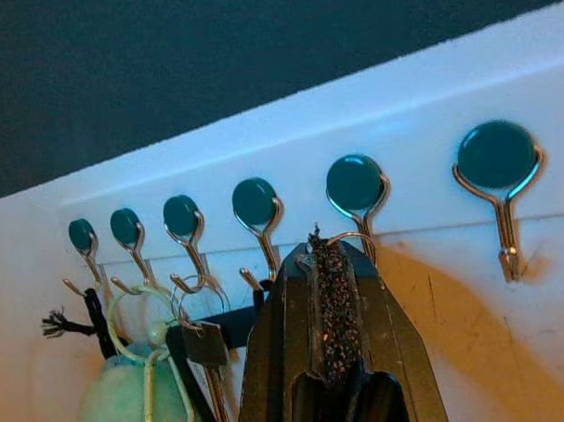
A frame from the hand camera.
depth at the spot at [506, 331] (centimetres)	11.5
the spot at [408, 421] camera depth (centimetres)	6.0
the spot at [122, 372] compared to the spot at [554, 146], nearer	spot at [554, 146]
